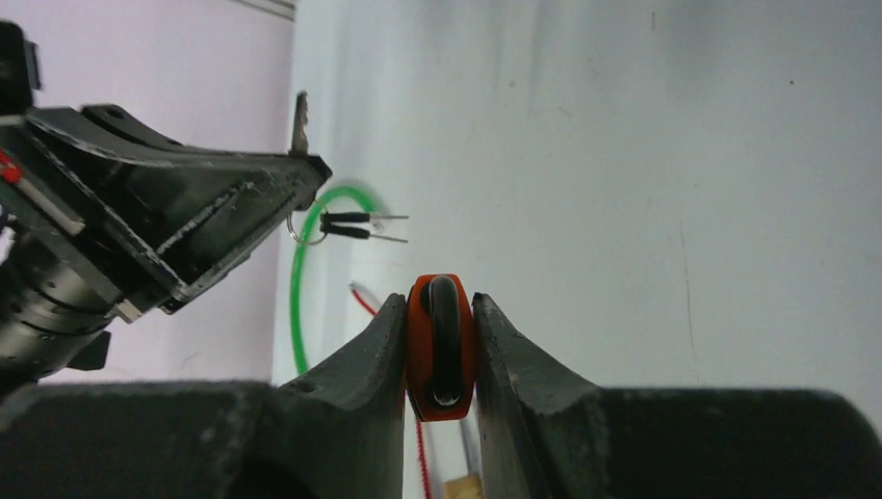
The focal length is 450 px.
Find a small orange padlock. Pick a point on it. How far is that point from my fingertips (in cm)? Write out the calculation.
Where the fingertips would meet: pixel (443, 303), depth: about 14.9 cm
Small orange padlock: pixel (418, 358), depth: about 12.0 cm
Ahead = object depth - fingertip depth = 12.0 - 14.9 = -2.9 cm
Right of the fingertips: about -0.6 cm
Down from the fingertips: about 1.1 cm
Total distance = sqrt(ahead^2 + right^2 + down^2) = sqrt((-2.9)^2 + (-0.6)^2 + 1.1^2) = 3.2 cm
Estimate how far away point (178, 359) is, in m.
0.725
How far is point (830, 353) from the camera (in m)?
0.171
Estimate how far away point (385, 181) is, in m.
0.458
